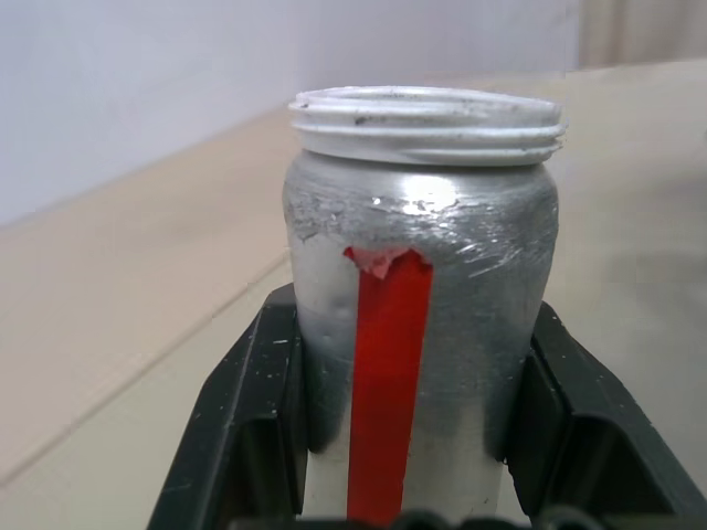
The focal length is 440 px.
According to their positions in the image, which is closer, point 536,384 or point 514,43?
point 536,384

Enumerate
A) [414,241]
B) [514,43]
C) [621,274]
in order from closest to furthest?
1. [414,241]
2. [621,274]
3. [514,43]

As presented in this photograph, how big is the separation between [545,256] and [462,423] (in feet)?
0.092

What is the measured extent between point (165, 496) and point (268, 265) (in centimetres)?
22.5

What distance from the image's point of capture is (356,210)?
59mm

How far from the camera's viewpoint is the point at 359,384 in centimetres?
6.3

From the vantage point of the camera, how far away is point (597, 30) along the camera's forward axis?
0.846 m

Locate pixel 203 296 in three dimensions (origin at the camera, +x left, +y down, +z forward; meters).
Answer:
(0.089, 0.018, 0.258)

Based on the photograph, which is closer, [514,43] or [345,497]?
[345,497]

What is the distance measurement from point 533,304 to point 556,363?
1.1 centimetres

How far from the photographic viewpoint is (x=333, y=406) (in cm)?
7.0

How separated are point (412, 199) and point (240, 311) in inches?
8.02

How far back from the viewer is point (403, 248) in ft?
0.187

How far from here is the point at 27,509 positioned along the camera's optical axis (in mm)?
158

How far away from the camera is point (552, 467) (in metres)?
0.063

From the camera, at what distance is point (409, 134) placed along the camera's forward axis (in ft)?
0.184

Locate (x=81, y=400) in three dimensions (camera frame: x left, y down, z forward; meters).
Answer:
(0.125, 0.062, 0.198)

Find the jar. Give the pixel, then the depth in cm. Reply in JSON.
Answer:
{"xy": [421, 320], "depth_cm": 5.9}
